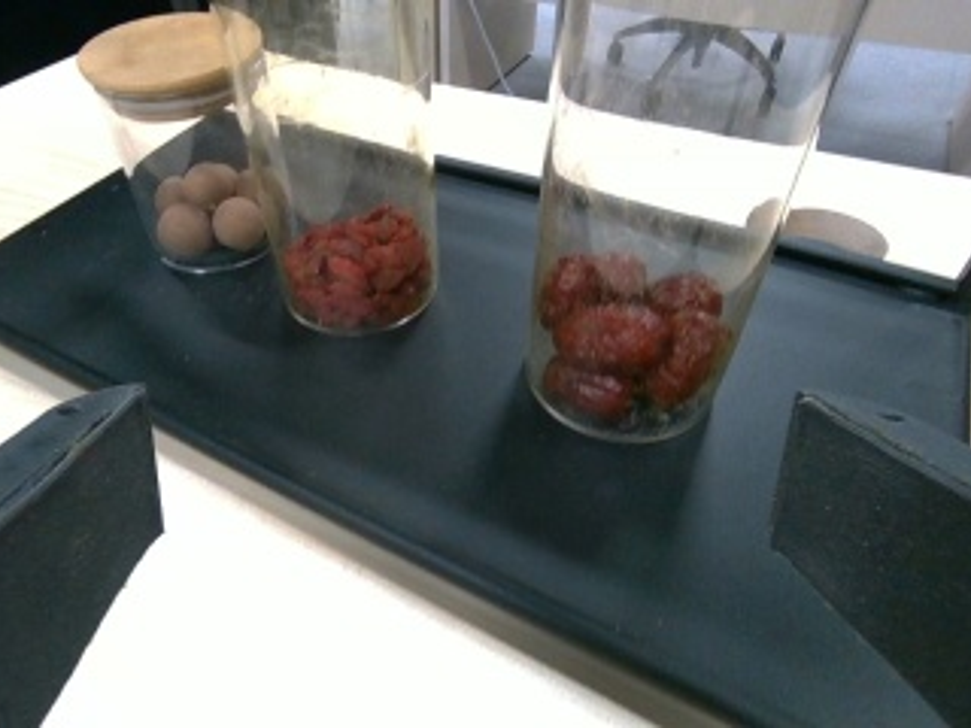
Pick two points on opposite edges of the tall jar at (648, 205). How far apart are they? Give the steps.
Physical size ≈ 5.8 cm
Opposite edges: (543, 188), (773, 227)
Size in pixels = √((773 − 543)² + (227 − 188)²) = 233 px
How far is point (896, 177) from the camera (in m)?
0.334
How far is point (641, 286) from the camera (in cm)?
17.4
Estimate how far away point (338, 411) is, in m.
0.233
